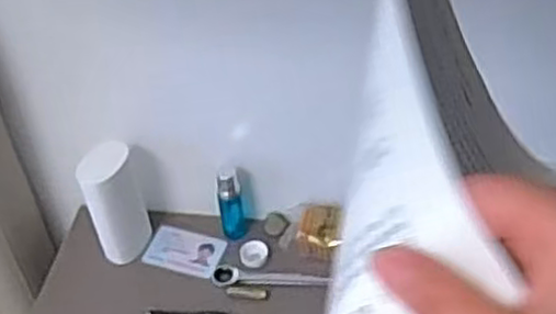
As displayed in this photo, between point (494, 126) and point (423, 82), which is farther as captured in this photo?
point (494, 126)

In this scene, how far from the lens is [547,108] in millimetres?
803

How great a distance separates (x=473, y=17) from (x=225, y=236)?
37.3 centimetres

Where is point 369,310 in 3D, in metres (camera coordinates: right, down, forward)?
(0.033, 0.055, 0.281)

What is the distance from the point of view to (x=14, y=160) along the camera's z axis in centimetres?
89.9

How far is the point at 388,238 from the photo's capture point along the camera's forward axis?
27.8cm

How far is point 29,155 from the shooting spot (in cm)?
91.6

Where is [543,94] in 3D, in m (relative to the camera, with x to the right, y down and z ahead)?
(0.276, -0.064, 0.801)

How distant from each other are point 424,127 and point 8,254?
0.746 meters

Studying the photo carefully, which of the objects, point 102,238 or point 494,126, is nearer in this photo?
point 494,126

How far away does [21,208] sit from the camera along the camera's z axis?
92.4 cm

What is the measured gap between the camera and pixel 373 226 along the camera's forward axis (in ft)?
0.935

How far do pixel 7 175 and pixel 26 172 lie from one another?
57mm

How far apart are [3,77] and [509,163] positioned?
1.911ft

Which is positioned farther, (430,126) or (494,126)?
(494,126)

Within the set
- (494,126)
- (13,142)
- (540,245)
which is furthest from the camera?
(13,142)

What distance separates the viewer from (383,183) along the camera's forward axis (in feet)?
0.957

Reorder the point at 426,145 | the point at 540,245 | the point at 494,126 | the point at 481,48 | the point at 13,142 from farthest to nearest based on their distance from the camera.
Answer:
the point at 13,142 > the point at 481,48 > the point at 494,126 > the point at 426,145 > the point at 540,245

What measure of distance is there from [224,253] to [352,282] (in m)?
0.613

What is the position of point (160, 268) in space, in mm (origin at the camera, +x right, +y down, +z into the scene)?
(-132, 125, 879)

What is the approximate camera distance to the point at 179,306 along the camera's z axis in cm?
83.9

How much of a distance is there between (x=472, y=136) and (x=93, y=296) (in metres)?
0.530

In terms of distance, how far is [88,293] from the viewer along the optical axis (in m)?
0.855
